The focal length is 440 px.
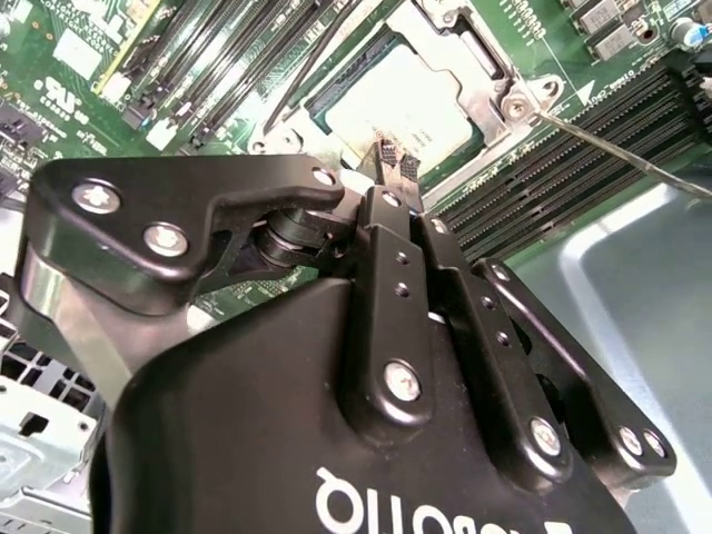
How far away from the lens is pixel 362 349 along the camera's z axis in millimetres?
72

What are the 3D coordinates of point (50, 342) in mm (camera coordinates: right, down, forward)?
(-57, 15, 82)

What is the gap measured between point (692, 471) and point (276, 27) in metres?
0.180

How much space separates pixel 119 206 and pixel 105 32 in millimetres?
113

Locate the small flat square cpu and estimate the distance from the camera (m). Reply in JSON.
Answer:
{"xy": [415, 101], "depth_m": 0.152}

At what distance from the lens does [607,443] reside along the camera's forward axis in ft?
0.290

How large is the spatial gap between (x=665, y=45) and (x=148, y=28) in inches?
6.44

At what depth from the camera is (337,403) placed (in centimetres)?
6.9

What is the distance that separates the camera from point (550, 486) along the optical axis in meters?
0.071

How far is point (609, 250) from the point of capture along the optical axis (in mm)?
181

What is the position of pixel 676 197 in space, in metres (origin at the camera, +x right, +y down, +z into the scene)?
(0.129, -0.027, 0.173)

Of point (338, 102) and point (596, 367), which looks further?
point (338, 102)

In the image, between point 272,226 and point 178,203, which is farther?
point 272,226

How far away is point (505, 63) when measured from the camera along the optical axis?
14.4cm

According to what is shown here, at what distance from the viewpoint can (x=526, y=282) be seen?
19.6cm

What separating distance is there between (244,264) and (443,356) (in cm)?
5.2

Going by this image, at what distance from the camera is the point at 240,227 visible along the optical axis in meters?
0.100
